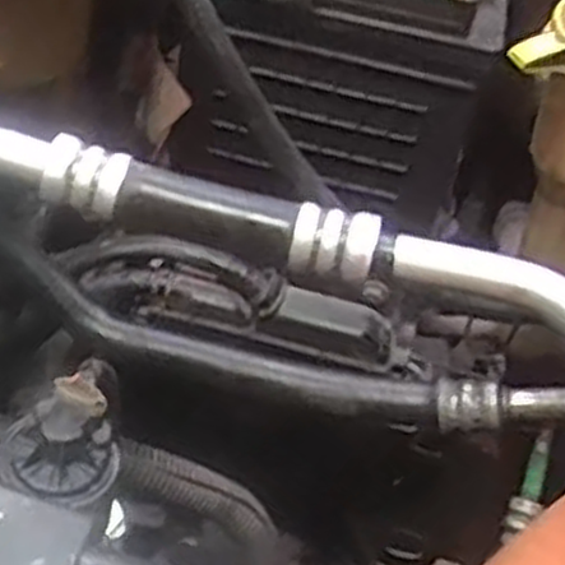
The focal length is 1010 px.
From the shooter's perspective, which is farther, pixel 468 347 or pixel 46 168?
pixel 468 347

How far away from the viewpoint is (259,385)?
51.4 cm

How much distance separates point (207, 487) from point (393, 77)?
24.5 cm

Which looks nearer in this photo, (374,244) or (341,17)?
(374,244)

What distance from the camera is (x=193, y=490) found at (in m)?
0.55

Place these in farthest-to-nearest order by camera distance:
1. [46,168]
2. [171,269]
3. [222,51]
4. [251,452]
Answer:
[251,452] > [171,269] > [222,51] > [46,168]

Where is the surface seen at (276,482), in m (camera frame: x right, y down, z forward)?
(-0.007, 0.173, 0.879)

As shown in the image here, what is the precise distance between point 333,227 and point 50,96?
20.1cm

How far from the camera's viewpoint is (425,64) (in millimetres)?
552

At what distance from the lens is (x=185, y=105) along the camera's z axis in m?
0.56

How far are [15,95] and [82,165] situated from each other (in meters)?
0.13

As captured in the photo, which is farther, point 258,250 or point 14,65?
point 14,65

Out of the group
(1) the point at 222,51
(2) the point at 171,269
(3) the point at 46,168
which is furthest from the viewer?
(2) the point at 171,269

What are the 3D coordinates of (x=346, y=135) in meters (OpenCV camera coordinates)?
(0.035, -0.084, 0.591)

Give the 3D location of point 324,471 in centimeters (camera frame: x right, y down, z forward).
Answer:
(3.4, 15.8, 85.7)

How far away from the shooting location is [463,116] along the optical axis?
0.58m

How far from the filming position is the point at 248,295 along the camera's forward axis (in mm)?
544

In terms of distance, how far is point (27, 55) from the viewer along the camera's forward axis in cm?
50.4

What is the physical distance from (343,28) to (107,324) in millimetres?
202

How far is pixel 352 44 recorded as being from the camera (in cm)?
55.8

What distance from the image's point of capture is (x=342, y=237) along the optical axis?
1.377 ft

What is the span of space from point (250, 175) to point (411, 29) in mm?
127

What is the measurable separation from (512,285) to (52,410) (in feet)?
0.67
